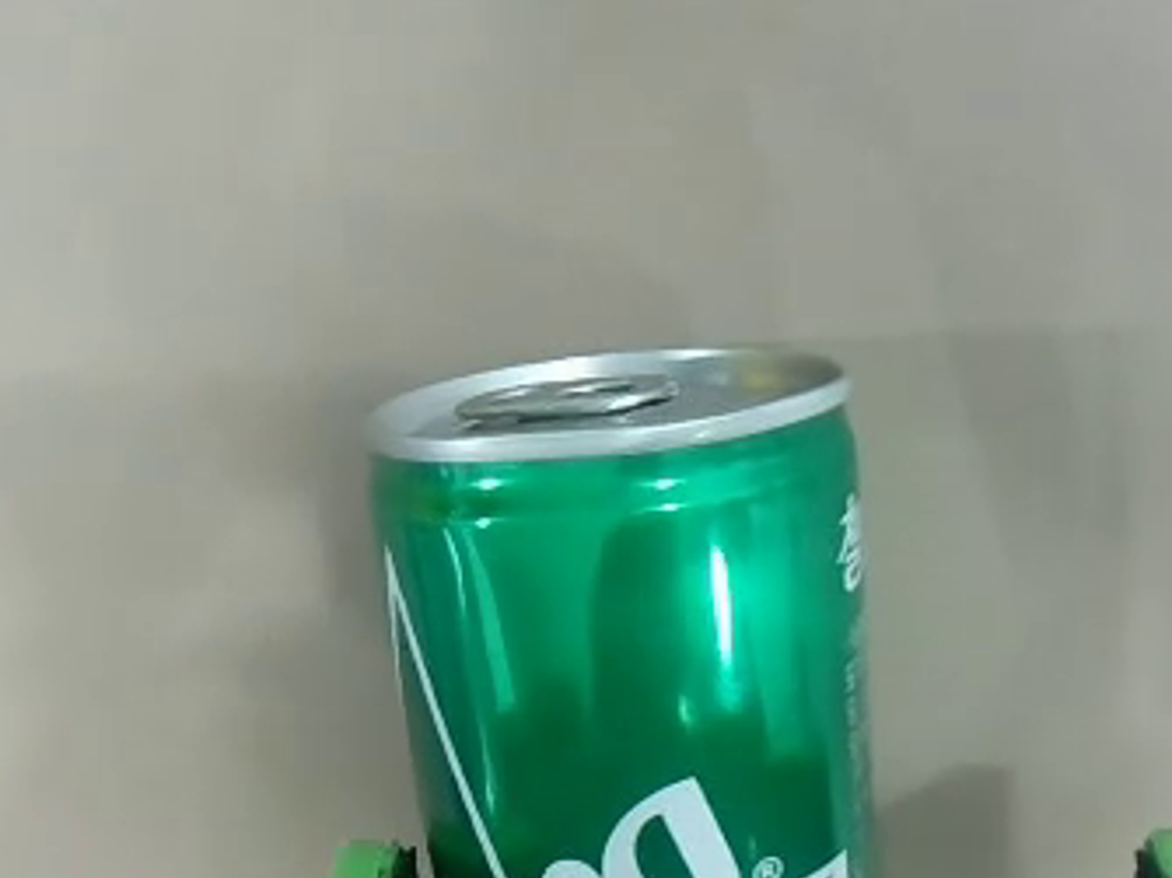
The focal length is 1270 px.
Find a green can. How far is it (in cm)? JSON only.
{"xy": [634, 802], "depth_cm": 11.7}
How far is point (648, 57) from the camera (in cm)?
14.7
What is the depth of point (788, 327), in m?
0.154
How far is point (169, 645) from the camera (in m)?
0.169
